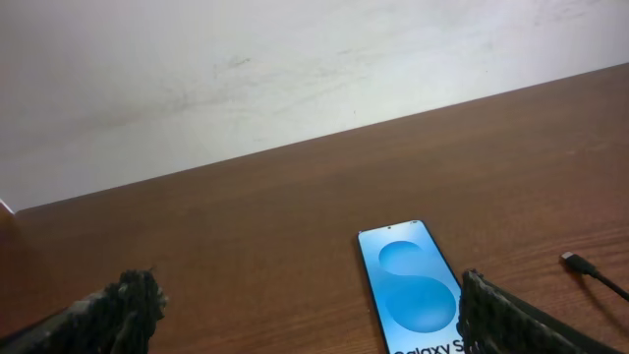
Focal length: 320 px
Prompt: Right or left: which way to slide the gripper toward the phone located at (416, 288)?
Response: right

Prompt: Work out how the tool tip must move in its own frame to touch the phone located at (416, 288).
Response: right 9.0cm, then down 14.1cm, then forward 14.0cm

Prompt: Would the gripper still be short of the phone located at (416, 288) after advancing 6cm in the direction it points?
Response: yes

